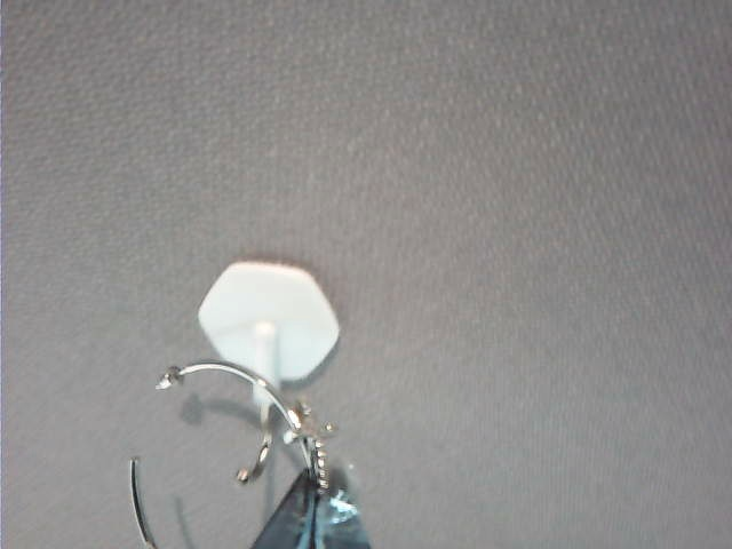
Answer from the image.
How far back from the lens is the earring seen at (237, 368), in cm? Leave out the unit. 13.1
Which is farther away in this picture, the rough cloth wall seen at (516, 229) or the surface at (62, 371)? surface at (62, 371)
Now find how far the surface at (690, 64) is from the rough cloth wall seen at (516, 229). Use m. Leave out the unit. 0.041
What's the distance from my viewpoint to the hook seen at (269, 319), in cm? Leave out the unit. 12.2
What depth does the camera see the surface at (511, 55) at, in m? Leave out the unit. 0.094
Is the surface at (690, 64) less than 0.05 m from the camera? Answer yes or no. No.
